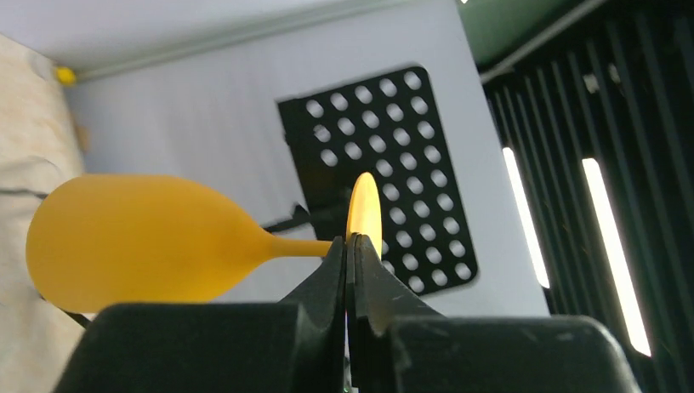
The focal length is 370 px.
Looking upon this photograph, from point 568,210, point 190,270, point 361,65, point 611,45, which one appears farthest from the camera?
point 568,210

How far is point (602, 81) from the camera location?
70.84 inches

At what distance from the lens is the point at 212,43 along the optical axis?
863 millimetres

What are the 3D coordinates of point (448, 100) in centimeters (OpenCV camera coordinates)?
(24.7, -23.3, 88.8)

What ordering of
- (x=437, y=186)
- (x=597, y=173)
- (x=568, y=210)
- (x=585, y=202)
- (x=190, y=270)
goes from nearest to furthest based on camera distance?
(x=190, y=270) < (x=437, y=186) < (x=597, y=173) < (x=585, y=202) < (x=568, y=210)

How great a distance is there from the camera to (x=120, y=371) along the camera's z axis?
3.1 centimetres

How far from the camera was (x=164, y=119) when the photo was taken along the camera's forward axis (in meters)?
0.867

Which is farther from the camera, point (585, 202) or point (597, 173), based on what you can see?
point (585, 202)

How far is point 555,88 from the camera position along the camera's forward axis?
2216 mm

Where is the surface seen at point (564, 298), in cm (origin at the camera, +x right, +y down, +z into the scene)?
(162.1, 75.8, 269.8)

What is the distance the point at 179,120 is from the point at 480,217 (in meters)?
0.755

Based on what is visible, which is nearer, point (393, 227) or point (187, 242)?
point (187, 242)

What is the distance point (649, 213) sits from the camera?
1.799m

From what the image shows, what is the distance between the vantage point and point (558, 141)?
7.537ft

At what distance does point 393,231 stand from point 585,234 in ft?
7.171

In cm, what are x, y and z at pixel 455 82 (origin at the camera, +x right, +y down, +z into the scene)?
(26.5, -27.7, 88.9)

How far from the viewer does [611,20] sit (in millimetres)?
1670

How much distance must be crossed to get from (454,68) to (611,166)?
159.8cm

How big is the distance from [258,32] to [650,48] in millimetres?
1645

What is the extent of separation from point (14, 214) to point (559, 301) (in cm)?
317.6

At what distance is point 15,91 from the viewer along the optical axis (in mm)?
659

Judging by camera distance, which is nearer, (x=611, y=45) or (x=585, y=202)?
(x=611, y=45)

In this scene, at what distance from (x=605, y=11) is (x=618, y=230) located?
1134 mm
